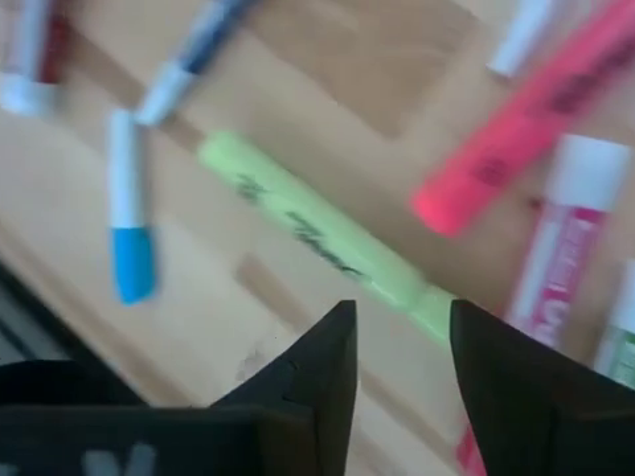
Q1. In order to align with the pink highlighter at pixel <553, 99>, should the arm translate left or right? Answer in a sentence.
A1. With respect to the fingers, the pink highlighter at pixel <553, 99> is located on the right.

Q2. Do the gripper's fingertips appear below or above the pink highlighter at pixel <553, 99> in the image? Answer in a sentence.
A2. In the image, the gripper's fingertips are below the pink highlighter at pixel <553, 99>.

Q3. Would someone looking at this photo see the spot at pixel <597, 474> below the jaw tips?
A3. Yes.

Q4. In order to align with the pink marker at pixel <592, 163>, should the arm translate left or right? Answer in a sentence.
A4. With respect to the fingers, the pink marker at pixel <592, 163> is located on the right.

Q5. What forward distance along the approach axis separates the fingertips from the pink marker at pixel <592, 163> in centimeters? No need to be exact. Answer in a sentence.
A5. The pink marker at pixel <592, 163> lies ahead of the gripper tips, along the gripper axis, by 2 cm.

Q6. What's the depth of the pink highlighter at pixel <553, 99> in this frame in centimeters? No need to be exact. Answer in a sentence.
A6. The camera depth at the pink highlighter at pixel <553, 99> is 12 cm.

